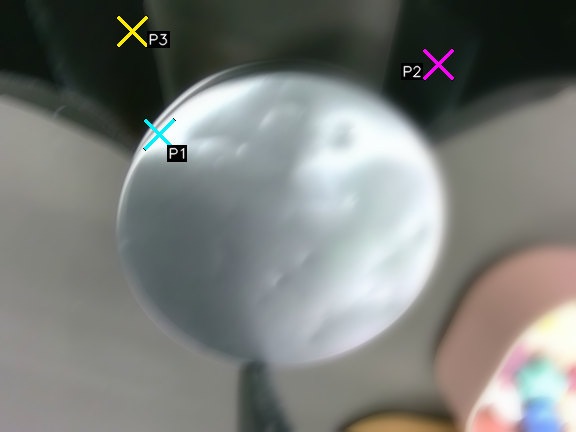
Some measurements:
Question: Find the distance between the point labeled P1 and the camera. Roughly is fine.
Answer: 8 centimetres

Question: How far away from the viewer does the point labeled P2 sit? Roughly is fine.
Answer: 9 centimetres

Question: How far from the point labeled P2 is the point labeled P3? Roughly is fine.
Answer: 8 centimetres

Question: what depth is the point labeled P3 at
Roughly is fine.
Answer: 10 centimetres

